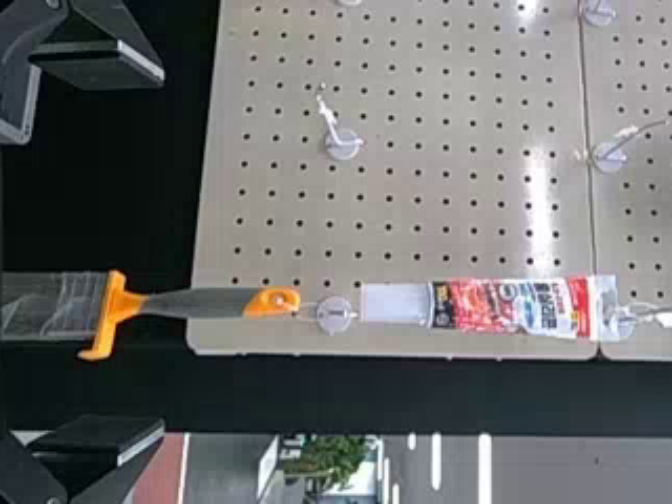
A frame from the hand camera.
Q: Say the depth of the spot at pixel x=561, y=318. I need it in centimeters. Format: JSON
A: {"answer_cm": 33.7}
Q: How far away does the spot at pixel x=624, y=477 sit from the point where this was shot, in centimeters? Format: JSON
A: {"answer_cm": 235.3}
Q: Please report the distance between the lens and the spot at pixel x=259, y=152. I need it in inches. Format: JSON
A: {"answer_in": 18.3}
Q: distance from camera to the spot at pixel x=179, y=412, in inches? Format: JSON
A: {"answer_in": 18.1}
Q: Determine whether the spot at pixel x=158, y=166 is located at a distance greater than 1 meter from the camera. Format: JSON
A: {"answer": false}
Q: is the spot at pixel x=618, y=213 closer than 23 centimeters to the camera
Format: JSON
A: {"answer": false}
